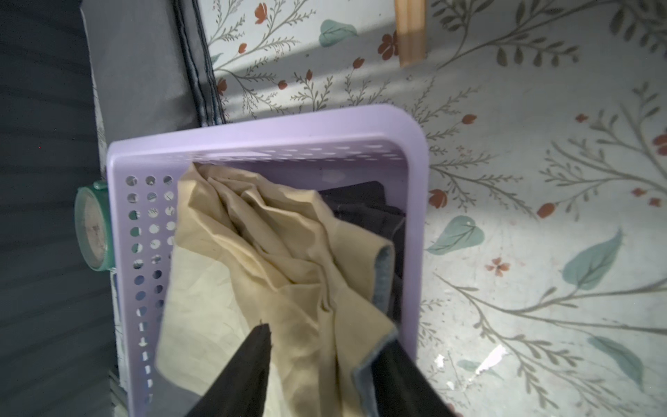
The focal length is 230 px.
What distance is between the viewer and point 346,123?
0.10 metres

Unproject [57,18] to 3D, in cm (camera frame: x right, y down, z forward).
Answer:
(-44.4, -28.9, 38.6)

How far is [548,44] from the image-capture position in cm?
12.2

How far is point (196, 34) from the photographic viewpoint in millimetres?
250

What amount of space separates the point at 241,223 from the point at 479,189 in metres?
0.15

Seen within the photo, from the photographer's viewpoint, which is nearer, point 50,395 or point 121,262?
point 121,262

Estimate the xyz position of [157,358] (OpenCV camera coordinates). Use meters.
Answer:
(-0.153, 0.130, 0.213)

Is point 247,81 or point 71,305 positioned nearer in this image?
point 247,81

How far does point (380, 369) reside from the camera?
0.256ft

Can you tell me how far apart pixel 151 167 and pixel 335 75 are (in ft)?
0.59

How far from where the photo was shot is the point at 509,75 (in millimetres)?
130

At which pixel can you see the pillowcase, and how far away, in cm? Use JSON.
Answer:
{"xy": [281, 253], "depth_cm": 13.4}

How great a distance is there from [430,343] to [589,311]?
0.281 feet

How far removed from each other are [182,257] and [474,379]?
22.3 centimetres

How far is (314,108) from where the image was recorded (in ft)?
0.63

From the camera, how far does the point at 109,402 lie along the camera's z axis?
0.49 m

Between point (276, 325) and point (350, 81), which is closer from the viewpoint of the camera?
point (276, 325)

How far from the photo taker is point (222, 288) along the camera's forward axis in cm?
16.7
